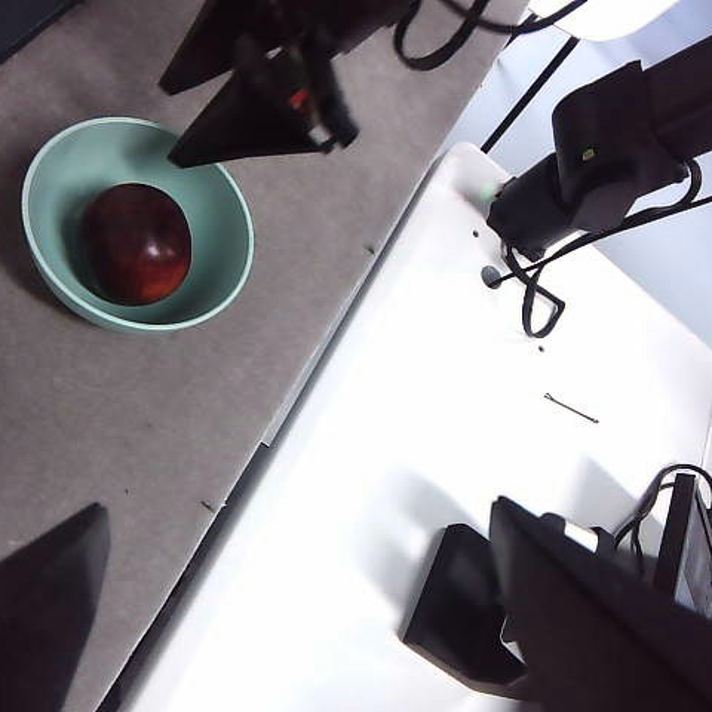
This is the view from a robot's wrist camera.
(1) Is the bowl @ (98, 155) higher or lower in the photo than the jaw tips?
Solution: higher
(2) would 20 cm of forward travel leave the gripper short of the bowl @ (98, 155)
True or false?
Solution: true
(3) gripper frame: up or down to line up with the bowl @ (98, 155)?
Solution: up
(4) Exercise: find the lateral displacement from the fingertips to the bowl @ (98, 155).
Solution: left 11.4 cm
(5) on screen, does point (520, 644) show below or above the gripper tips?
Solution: below
